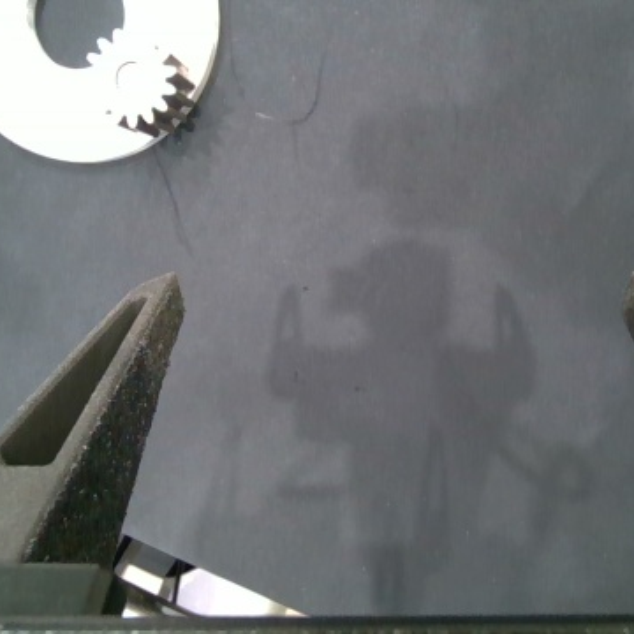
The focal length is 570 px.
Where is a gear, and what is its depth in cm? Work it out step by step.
Location: (152, 104)
Edge pixels: (109, 114), (168, 54)
Apparent size = sqrt((168 - 109)^2 + (114 - 54)^2) = 84 px
Physical size ≈ 3.7 cm
Distance = focal length * physical size / apparent size = 570 * 3.7 / 84 = 25.1 cm
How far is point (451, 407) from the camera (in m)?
0.29
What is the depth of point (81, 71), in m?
0.28
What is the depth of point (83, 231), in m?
0.29
